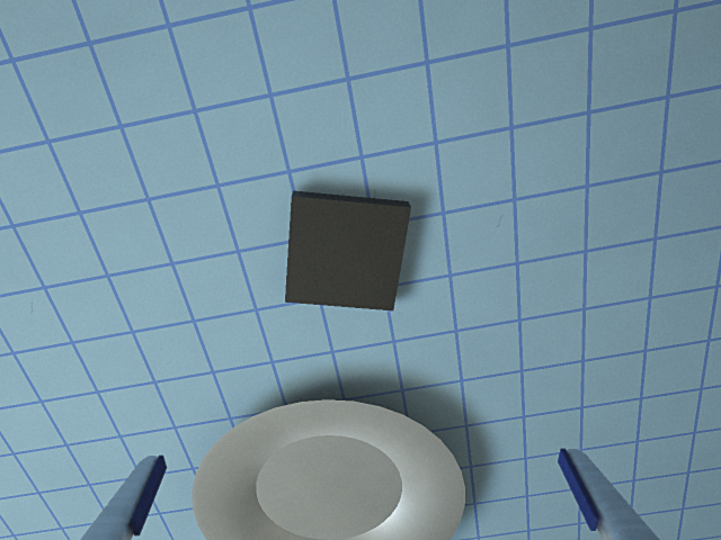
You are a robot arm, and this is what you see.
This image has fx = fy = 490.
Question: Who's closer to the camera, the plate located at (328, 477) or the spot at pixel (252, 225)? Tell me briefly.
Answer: The spot at pixel (252, 225) is in front.

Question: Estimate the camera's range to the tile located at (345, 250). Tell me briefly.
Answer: Close to 198 mm.

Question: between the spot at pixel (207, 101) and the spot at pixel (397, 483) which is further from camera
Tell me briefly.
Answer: That would be the spot at pixel (397, 483).

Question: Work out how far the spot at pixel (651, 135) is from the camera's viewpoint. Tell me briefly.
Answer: Somewhere near 193 mm.

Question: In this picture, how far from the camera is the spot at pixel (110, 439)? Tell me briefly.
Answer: About 243 mm from the camera.

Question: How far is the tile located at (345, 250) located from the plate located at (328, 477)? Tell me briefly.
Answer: approx 131 mm

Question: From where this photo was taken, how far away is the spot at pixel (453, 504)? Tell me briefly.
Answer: The depth is 256 mm.

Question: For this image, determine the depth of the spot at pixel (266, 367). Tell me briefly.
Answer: Approximately 229 mm.

